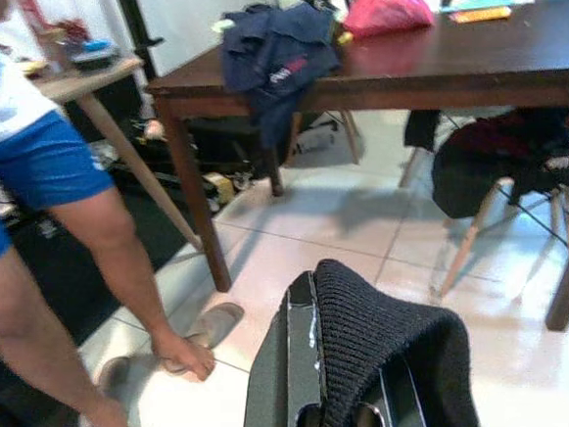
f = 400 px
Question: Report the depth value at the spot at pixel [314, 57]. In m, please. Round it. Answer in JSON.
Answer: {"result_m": 0.78}

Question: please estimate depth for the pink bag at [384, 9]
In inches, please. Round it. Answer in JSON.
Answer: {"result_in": 37}

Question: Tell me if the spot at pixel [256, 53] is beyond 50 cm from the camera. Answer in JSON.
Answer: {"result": true}

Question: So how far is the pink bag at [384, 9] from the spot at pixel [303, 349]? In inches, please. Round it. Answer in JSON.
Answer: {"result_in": 41}

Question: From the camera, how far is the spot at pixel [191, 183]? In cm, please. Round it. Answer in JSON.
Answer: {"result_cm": 107}

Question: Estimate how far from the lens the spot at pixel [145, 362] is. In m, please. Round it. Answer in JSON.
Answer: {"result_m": 1.13}

